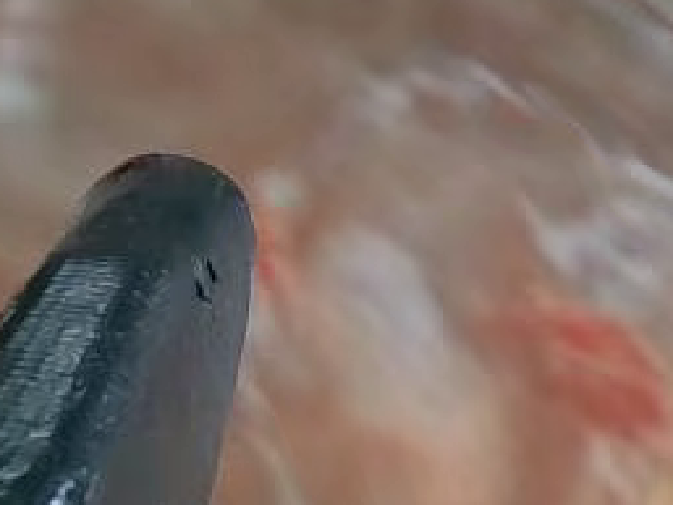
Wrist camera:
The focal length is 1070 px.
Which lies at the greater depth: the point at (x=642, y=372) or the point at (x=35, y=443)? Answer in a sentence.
The point at (x=642, y=372) is further away.

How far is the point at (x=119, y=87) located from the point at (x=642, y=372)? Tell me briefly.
Roughly 14 centimeters in a straight line.

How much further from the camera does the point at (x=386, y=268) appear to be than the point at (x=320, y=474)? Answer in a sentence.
The point at (x=386, y=268) sits 4 centimeters further back.

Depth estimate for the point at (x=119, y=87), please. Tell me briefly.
Approximately 24 centimeters.

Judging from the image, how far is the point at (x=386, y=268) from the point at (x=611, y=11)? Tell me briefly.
~19 centimeters

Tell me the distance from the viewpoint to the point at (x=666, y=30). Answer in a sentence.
The camera is 39 centimeters from the point at (x=666, y=30).

